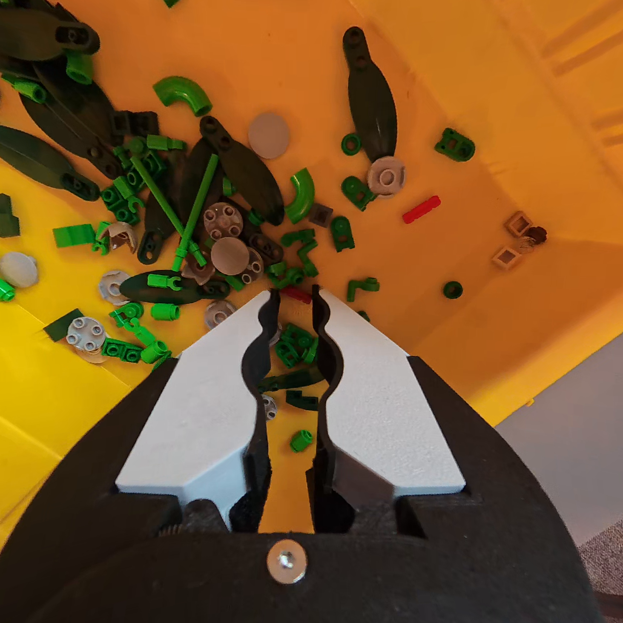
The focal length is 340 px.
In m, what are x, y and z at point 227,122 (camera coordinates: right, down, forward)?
(-0.034, -0.074, 0.135)

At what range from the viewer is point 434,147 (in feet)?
0.462

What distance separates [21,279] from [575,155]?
21.3 centimetres

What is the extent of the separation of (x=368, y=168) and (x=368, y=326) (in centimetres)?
7.1

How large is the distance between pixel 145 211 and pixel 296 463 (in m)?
0.142

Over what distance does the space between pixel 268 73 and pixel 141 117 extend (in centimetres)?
5.1

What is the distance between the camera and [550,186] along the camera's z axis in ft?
0.412

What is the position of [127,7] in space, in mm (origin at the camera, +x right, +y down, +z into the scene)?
(-67, -108, 124)

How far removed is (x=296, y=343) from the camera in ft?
0.525

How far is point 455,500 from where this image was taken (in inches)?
2.44

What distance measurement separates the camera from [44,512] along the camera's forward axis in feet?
0.187

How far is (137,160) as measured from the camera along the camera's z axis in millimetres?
131

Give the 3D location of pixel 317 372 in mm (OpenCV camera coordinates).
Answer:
(2, 29, 160)

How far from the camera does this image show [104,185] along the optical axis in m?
0.140

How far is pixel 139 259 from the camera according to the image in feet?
0.467

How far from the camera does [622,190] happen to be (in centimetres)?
10.5
